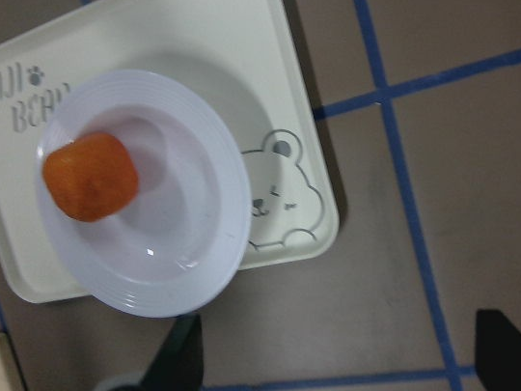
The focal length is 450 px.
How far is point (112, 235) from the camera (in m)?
0.445
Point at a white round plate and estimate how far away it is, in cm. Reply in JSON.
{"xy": [155, 260], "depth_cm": 43.3}
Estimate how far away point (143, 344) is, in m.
0.459
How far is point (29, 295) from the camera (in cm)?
48.0
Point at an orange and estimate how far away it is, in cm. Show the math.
Pixel: (91, 179)
Edge pixels: (74, 142), (109, 214)
Apparent size = √((109 - 74)² + (214 - 142)²) = 80 px
True size ≈ 6.8 cm
Depth = focal length · true size / apparent size = 450 · 6.8 / 80 = 38.2 cm
